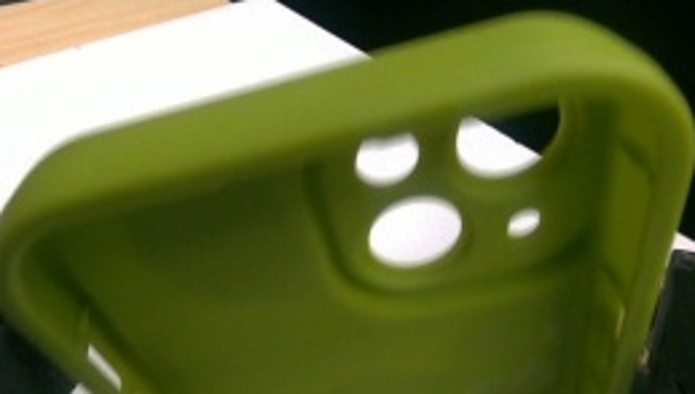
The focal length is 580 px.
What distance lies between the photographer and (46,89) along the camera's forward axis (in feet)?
1.068

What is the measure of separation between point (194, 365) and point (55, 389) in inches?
0.73

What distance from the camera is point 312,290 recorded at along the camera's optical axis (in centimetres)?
8.0

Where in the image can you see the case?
[350, 352]

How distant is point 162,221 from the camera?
6.5 cm

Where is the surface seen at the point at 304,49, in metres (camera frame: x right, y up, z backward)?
(-0.034, 0.114, -0.460)

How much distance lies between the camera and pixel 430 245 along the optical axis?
32.9 centimetres

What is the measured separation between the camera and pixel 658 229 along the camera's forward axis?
2.90 inches

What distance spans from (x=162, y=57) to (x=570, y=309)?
353 mm

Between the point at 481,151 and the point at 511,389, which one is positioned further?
the point at 481,151

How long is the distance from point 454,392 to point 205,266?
57mm

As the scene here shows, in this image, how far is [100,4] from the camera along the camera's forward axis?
1.517ft

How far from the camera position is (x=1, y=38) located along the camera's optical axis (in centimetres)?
38.7

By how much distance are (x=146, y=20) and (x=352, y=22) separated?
706mm

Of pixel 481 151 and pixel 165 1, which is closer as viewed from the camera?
pixel 481 151

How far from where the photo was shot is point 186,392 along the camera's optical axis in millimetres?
83

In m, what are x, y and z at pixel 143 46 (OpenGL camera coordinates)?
(-0.138, 0.101, -0.391)

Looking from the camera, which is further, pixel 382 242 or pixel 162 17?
pixel 162 17
